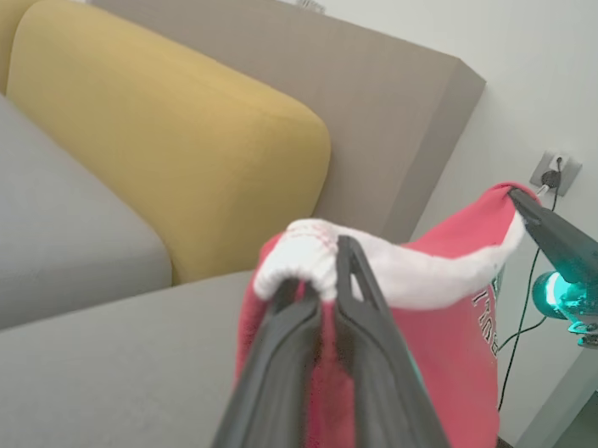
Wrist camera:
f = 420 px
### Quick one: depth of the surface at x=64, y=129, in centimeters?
around 118.1 centimeters

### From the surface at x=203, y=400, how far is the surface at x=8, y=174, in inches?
around 25.0 inches

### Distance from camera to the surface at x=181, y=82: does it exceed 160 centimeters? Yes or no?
no

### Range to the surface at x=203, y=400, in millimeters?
around 469 millimeters

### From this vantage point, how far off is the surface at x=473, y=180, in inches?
around 43.5 inches

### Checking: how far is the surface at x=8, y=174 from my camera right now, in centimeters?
around 81.1 centimeters

